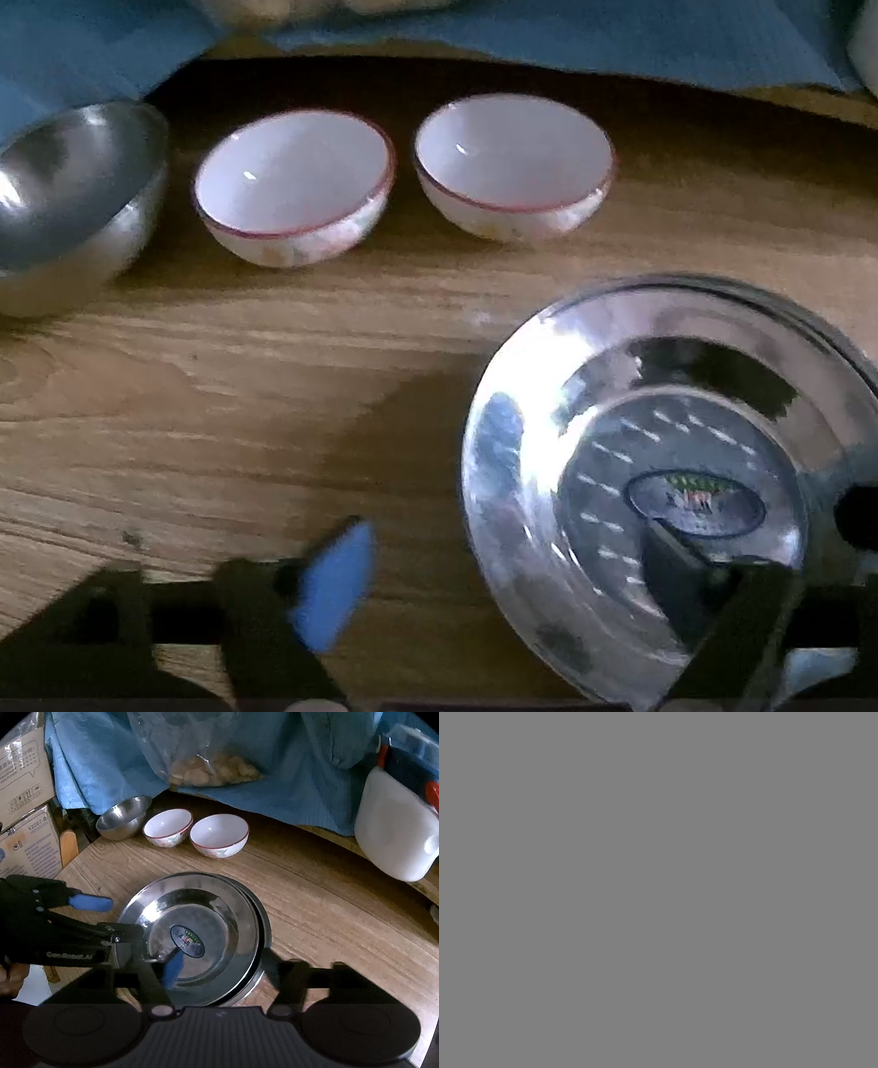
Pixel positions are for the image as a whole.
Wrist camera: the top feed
How far off is the counter near (198, 405) from whoever took this picture? Give it in mm. Leave out the unit.
=> 231
How far off is the top plate near (567, 473) from whoever took this picture? Give it in mm. Leave out the unit.
=> 182
How far off is the spot at (141, 614) from whoever took this picture? Give it in mm. Leave out the unit.
=> 79
How far off is the steel bowl near (48, 209) from whoever took this picture? Give it in mm. Leave out the unit.
=> 259
How far off is the spot at (489, 34) from whoever took this picture? Give it in mm. Leave out the unit.
=> 260
